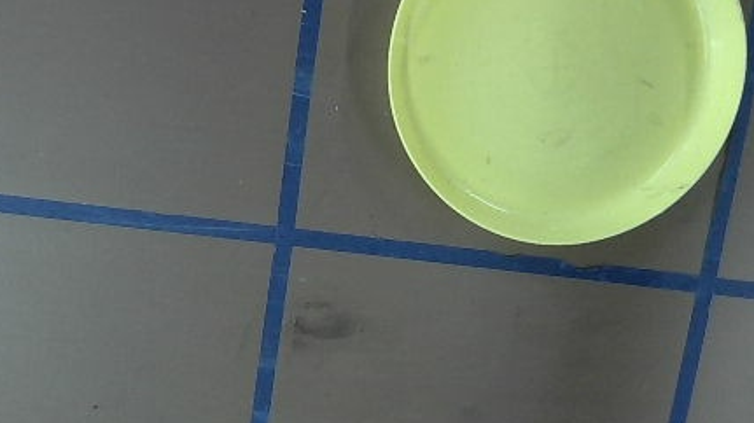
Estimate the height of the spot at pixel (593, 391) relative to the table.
0.0 cm
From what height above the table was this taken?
43.8 cm
